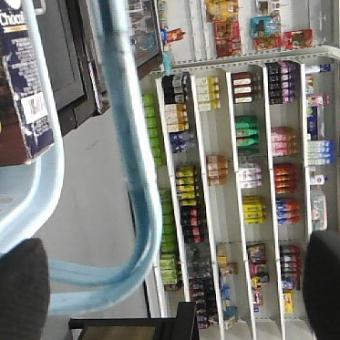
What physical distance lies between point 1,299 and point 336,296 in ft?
0.233

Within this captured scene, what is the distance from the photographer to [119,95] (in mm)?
156

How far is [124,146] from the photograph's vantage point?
0.564ft

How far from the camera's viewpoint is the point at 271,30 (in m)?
3.854

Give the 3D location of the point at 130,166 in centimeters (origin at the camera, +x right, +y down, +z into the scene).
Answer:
(-1.6, -0.1, 17.9)

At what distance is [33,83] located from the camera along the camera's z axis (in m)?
0.282

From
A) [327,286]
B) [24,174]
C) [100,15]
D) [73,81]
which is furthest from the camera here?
[73,81]

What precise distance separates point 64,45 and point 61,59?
3.9cm

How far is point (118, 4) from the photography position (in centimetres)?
15.2

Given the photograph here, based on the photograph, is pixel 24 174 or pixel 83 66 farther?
pixel 83 66

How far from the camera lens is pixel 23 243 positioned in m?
0.112

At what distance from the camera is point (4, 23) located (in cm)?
25.9

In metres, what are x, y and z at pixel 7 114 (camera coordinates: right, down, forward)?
(-0.097, -0.033, 0.271)

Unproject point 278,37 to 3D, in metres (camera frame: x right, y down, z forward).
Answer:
(0.937, -1.151, 3.855)

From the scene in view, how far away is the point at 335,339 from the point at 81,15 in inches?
34.72

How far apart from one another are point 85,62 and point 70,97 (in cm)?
12.3

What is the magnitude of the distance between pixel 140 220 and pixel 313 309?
8.6 centimetres

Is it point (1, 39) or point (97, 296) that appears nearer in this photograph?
point (97, 296)

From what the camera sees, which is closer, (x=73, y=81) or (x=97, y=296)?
(x=97, y=296)

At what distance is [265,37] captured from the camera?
3888mm

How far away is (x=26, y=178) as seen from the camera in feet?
1.026

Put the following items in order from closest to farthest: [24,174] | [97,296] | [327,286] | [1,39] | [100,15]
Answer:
[327,286] < [100,15] < [97,296] < [1,39] < [24,174]
